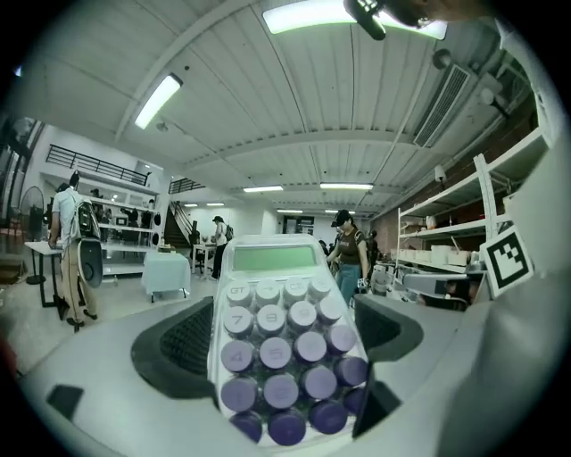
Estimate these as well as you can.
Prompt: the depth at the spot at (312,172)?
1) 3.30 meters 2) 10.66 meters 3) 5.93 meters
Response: 1

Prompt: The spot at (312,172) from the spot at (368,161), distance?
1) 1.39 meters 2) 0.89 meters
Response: 1

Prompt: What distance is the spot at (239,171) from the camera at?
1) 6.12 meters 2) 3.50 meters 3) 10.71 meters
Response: 2

